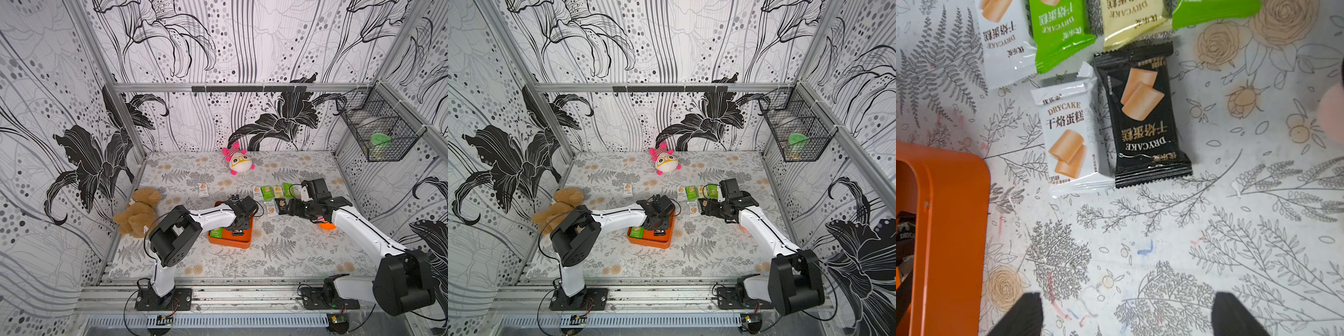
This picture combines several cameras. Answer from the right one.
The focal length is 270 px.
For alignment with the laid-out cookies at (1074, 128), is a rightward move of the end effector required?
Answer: No
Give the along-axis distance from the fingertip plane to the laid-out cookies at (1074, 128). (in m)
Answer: 0.120m
